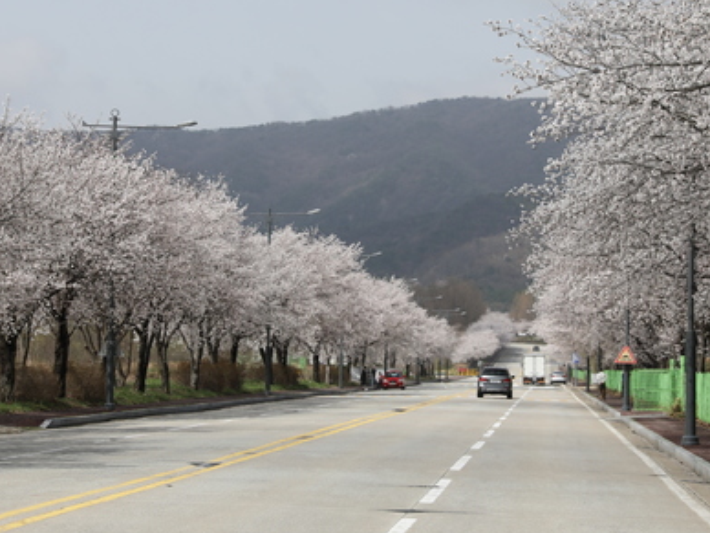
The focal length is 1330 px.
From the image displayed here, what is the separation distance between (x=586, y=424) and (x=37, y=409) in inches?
666

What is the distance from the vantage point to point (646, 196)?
26.7 m

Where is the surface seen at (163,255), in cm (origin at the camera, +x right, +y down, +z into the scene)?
(-702, -41, 4876)

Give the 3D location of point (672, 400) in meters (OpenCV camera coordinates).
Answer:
(11.76, 4.94, 49.32)

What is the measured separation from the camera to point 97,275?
4175 centimetres

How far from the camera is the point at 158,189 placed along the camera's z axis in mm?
53991

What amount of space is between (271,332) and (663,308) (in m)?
29.5

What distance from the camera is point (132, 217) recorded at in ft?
145

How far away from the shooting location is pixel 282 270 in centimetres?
7711

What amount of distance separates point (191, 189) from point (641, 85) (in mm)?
47746

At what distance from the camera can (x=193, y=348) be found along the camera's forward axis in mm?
64026

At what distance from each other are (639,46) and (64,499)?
40.9 ft

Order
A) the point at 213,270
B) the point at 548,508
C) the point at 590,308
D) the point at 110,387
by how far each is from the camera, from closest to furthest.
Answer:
the point at 548,508 → the point at 110,387 → the point at 590,308 → the point at 213,270

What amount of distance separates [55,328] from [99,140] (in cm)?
841

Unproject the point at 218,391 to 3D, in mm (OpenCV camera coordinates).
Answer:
(-6477, 5899, 63385)

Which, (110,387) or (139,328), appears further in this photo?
(139,328)

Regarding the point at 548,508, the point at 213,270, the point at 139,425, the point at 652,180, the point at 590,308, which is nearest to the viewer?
the point at 548,508

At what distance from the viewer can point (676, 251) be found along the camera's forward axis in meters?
32.7

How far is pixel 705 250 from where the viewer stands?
111ft

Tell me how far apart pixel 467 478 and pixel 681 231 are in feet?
40.8

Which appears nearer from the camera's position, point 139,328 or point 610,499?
point 610,499

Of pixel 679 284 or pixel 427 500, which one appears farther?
pixel 679 284

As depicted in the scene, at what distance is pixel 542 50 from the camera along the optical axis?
23.1 m
